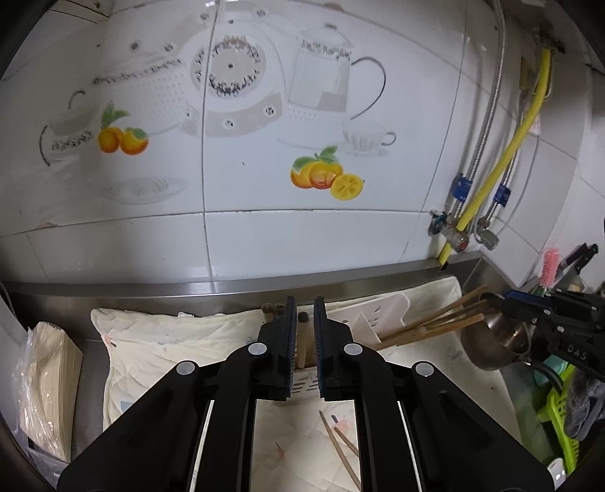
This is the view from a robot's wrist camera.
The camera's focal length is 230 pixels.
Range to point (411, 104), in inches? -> 9.4
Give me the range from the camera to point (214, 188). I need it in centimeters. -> 24.0
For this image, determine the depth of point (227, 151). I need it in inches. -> 8.7
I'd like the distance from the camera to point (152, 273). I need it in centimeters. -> 27.6
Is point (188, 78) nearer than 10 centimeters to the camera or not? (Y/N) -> N.
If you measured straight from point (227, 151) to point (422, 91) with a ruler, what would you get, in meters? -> 0.258
